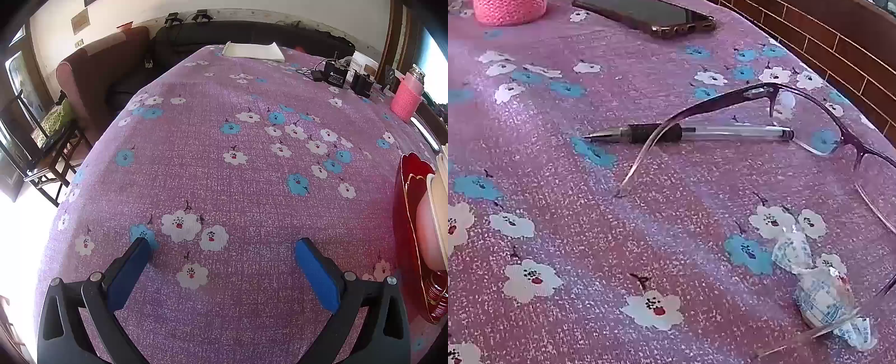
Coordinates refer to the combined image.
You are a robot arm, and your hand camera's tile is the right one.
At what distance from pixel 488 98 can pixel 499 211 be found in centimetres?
10.5

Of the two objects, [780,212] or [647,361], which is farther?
[780,212]

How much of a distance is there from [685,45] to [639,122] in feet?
0.49

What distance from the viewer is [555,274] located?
129mm

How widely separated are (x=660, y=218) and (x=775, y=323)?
0.07m

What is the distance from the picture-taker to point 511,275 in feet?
0.41

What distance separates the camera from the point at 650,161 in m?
0.19

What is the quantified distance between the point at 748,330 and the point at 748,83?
219 millimetres

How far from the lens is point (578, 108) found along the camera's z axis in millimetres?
218

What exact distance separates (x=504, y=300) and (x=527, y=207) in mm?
47

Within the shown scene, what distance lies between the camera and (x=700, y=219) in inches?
6.62

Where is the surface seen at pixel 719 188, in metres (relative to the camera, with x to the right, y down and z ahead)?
(0.024, 0.002, 0.188)

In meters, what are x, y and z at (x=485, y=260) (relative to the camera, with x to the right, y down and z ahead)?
(-0.071, 0.028, 0.126)

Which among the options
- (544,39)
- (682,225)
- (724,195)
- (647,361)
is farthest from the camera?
(544,39)

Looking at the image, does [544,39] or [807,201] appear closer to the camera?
[807,201]

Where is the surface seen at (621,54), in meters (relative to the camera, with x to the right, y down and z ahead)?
(-0.035, -0.108, 0.296)

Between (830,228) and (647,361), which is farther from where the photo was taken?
(830,228)

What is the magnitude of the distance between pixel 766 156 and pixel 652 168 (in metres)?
0.07

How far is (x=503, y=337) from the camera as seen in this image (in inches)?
4.13

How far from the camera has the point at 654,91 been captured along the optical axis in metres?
0.25

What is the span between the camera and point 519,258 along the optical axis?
0.13m

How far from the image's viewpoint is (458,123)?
19.1cm

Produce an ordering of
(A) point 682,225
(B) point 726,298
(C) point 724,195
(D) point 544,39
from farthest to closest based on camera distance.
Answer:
(D) point 544,39 > (C) point 724,195 > (A) point 682,225 > (B) point 726,298
